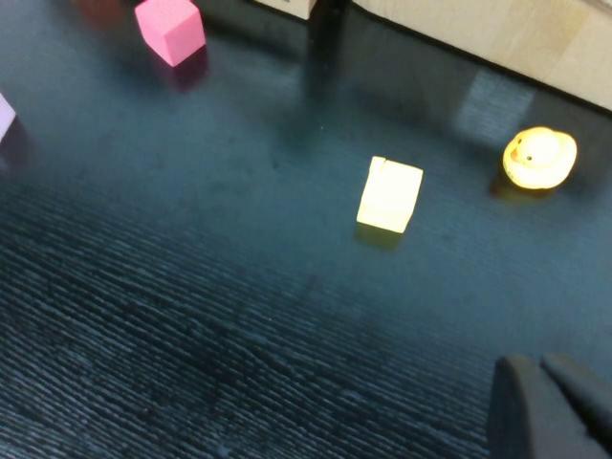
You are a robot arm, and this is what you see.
the yellow cube at (x=389, y=195) camera distance: 15.3 inches
camera-nearest of the point at (x=13, y=98) and the point at (x=492, y=423): The point at (x=492, y=423)
range delta the point at (x=469, y=50) minus the point at (x=470, y=297): 2.9 inches
distance camera to the point at (x=559, y=195): 17.2 inches
the point at (x=54, y=414) camera range: 14.4 inches
the point at (x=224, y=310) depth: 15.5 inches
